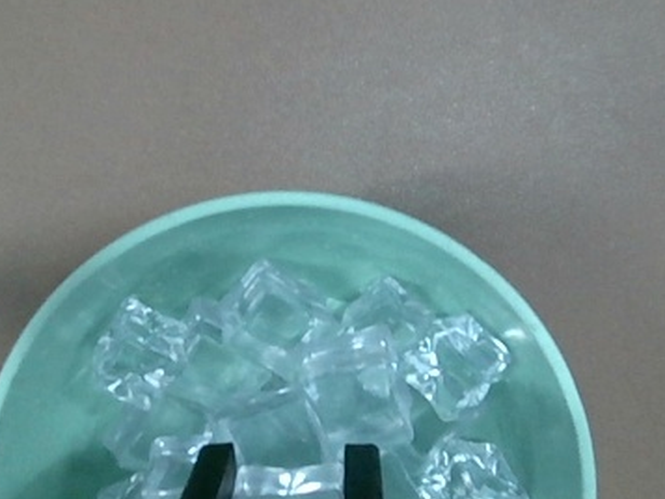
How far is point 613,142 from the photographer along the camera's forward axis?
20.5 centimetres

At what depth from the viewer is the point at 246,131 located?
20.4 cm

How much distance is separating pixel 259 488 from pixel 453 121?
0.111m

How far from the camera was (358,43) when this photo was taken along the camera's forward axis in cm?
20.2

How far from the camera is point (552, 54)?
0.665ft

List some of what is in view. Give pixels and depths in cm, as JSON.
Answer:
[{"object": "bowl", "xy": [278, 211], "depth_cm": 15.7}]

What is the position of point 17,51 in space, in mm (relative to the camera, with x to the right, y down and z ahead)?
(-89, -56, 202)

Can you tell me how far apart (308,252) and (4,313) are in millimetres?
95

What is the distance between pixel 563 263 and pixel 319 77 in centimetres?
8.8

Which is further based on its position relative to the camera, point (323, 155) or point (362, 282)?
point (323, 155)

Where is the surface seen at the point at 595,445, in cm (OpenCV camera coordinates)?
(7.7, 5.7, 21.2)

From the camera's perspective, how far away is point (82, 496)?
0.178 m

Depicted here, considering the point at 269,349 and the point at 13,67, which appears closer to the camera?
the point at 269,349

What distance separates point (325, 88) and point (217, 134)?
33 mm

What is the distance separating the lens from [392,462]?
174 millimetres

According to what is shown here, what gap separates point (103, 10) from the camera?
0.659 feet

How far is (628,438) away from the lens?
211 millimetres
